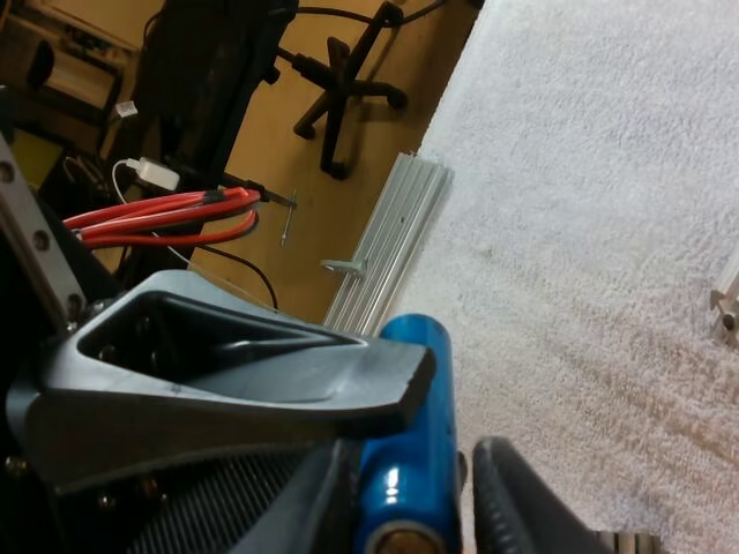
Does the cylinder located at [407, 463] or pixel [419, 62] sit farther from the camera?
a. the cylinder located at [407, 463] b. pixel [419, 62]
b
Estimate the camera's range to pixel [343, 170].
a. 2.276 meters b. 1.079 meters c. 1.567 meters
a
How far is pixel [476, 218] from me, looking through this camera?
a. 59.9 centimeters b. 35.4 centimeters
a
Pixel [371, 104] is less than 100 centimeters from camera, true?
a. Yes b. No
b
